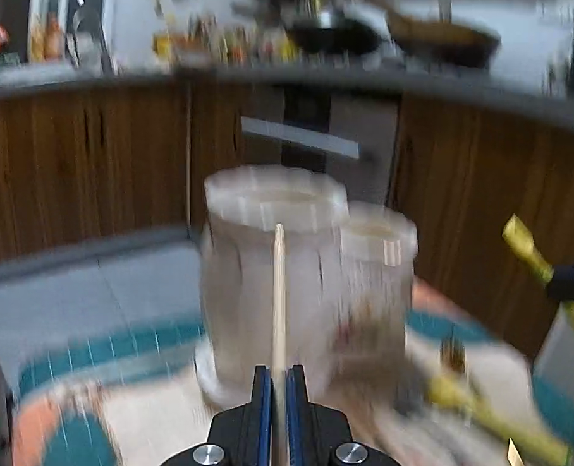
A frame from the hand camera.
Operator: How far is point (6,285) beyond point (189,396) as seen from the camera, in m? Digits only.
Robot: 1.01
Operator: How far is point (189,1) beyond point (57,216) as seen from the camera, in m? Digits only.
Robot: 0.47
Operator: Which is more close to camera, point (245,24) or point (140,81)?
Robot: point (140,81)
